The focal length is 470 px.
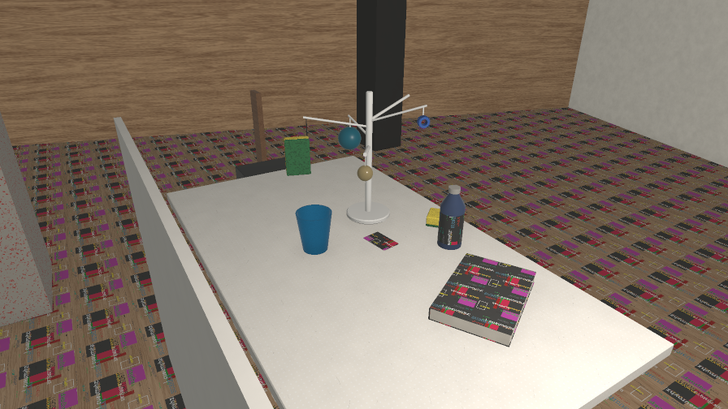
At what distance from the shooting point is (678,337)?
1.894m

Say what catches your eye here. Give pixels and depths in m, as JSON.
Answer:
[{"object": "sponge", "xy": [297, 156], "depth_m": 1.251}, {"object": "bottle", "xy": [451, 220], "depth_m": 1.182}, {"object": "book", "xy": [483, 299], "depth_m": 0.987}, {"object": "card", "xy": [380, 241], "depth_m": 1.256}]

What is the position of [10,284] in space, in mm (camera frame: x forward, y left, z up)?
(1885, 1426, -322)

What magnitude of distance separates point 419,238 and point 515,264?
0.258 m

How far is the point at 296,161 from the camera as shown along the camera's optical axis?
4.124ft

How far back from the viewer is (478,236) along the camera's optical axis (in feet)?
4.214

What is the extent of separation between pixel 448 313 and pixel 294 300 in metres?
0.332

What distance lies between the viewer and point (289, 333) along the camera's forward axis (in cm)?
93.0

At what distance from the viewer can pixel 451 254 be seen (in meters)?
1.201

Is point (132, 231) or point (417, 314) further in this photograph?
point (132, 231)

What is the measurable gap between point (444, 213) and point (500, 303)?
29.3 centimetres

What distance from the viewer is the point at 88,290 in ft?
7.087

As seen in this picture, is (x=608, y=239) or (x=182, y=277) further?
(x=608, y=239)

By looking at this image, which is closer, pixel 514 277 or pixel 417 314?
pixel 417 314

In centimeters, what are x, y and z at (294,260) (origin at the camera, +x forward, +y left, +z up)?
(117.3, 17.4, -13.9)

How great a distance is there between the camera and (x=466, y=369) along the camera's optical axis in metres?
0.848

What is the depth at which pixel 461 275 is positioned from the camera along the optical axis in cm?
106.5

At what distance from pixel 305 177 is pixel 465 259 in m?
0.732
